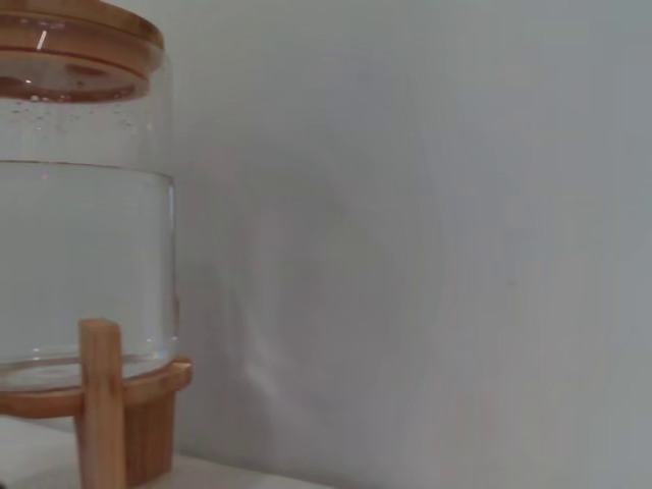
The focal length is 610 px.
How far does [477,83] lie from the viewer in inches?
16.65

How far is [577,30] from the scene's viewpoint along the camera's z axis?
0.393 metres

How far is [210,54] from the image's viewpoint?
519 mm

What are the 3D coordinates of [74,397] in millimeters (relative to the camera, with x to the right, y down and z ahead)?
(-144, 84, 348)

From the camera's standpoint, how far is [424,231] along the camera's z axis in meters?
0.447

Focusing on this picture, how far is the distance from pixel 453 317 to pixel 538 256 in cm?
7.3

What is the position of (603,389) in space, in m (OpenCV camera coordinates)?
(0.174, 0.091, 0.400)

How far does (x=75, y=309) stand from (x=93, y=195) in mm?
68

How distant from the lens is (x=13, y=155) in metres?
0.352

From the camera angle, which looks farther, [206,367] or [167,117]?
[206,367]

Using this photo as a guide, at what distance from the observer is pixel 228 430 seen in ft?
1.763

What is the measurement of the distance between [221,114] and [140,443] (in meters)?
0.272

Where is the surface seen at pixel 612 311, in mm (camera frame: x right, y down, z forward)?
(177, 40, 395)

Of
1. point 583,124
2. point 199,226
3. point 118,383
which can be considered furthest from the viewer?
point 199,226

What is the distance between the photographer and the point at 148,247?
39.2cm

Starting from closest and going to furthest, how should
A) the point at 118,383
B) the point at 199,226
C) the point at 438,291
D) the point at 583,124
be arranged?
the point at 118,383
the point at 583,124
the point at 438,291
the point at 199,226

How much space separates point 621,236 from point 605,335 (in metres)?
0.064

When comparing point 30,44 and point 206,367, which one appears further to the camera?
point 206,367

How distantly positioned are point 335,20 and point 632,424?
1.138ft

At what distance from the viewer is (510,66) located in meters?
0.412

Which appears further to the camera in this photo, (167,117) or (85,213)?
(167,117)

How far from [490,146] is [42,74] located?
28.1 cm

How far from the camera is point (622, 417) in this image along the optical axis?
39.6 cm
